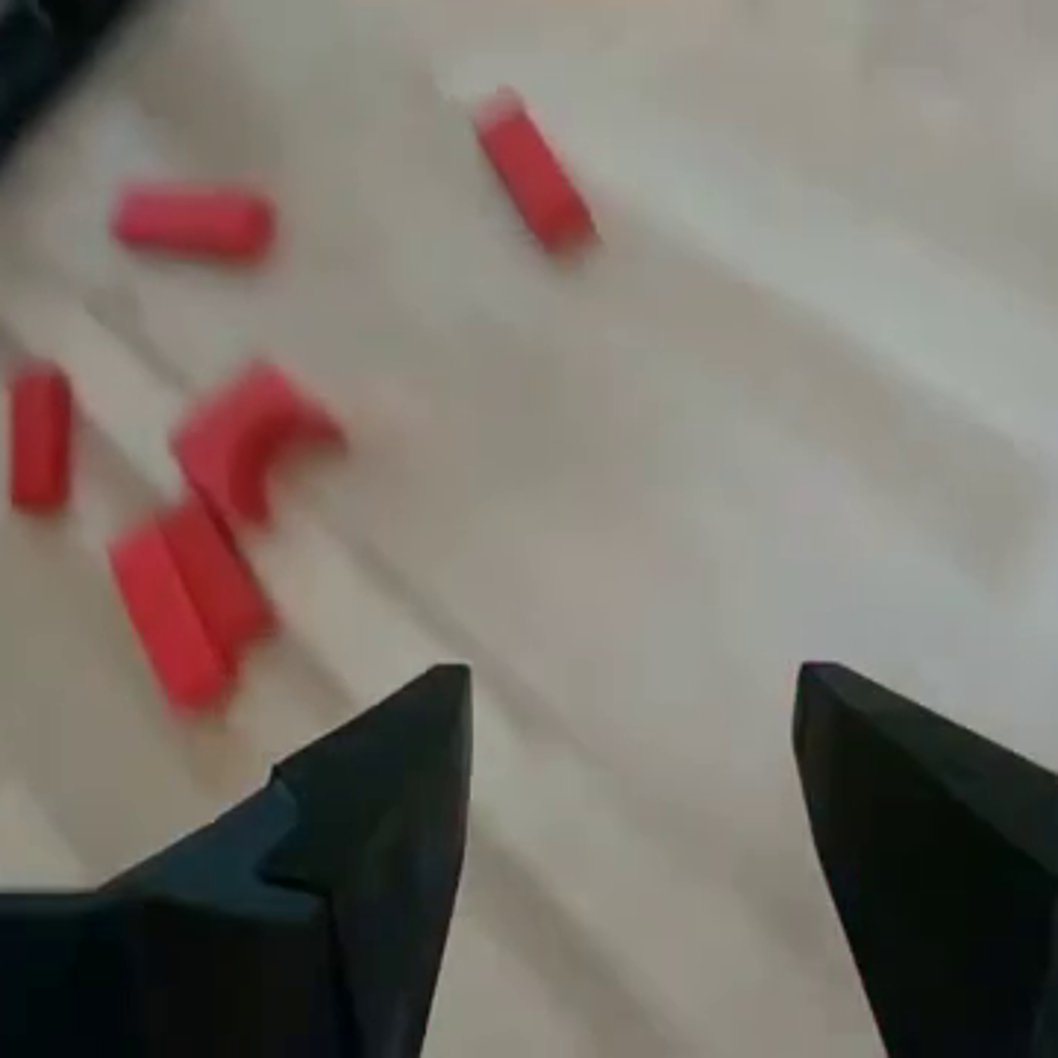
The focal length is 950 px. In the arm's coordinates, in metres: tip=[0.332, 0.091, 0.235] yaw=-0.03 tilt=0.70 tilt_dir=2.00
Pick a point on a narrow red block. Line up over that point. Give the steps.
Narrow red block: pixel (180, 218)
Where the gripper would land: (825, 753)
Gap right in the picture: about -0.291 m
Gap up in the picture: about 0.262 m
Picture right, in the arm's axes = (cos(yaw), sin(yaw)) = (cos(-0.03), sin(-0.03)) = (1.000, -0.030)
Picture up, in the arm's axes = (-sin(yaw), cos(yaw)) = (0.030, 1.000)
Move = gap right * picture right + gap up * picture up = -0.291 * (1.000, -0.030) + 0.262 * (0.030, 1.000) = (-0.283, 0.271) m
Target = tip + move = (0.332, 0.091) + (-0.283, 0.271) = (0.049, 0.362) m
Distance to move = sqrt((-0.283)^2 + 0.271^2) = 0.392 m
Lined up already (within 0.02 m)? 0.392 >= 0.02, so no
